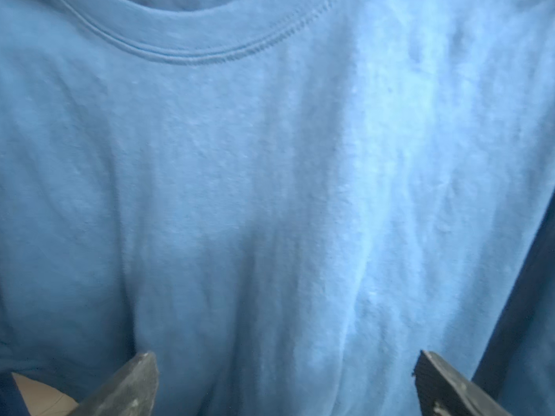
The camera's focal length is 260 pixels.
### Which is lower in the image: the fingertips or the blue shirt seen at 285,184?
The fingertips are lower in the image.

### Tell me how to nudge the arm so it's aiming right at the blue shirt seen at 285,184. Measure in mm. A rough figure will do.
Correction is 1 millimetre to the left and 41 millimetres up.

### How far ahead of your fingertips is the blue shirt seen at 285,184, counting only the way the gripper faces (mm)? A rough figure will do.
The blue shirt seen at 285,184 is 66 millimetres ahead.

